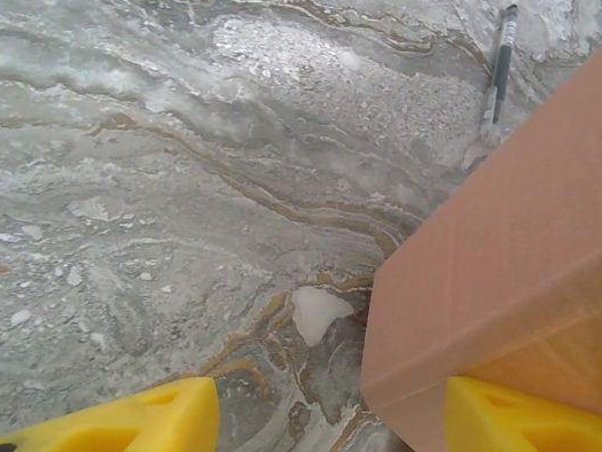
Measured from the camera, is pixel (129,247) farther than the paper box located at (548,244)? (Y/N) -> Y.
Between pixel (235,400) and pixel (538,93), which is nearer the lens? Answer in a sentence. -> The nearer one is pixel (235,400).
Depth to pixel (25,430), please. Use cm. Tell me briefly. -> 7.0cm or so.
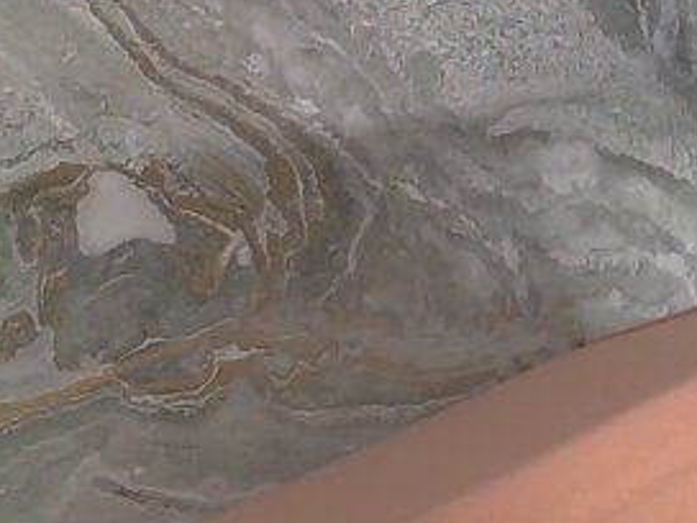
Measured from the camera, is pixel (411,483) farther than pixel (480,498)? (Y/N) -> Y.
Between pixel (636,11) and the paper box located at (634,475), which is nearer the lens? Answer in a sentence. -> The nearer one is the paper box located at (634,475).
Depth to pixel (19,234), please. Use cm. Tell me briefly. -> 19.2cm or so.
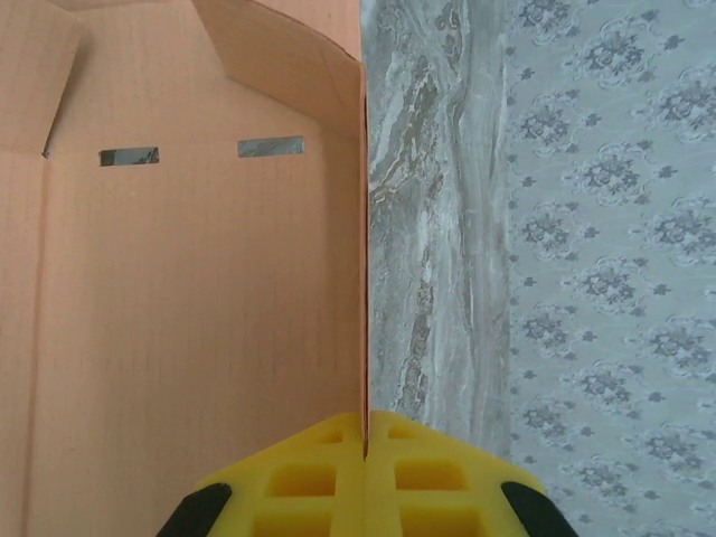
Measured from the camera, is pixel (657,483) farther than the box located at (189,313)? (Y/N) -> Y.
Between pixel (105,336) and pixel (496,192), which is nearer the lens? Answer in a sentence. -> The nearer one is pixel (105,336).
Depth to pixel (558,172), please. Use cm. Tell me briefly. -> 47.1cm or so.
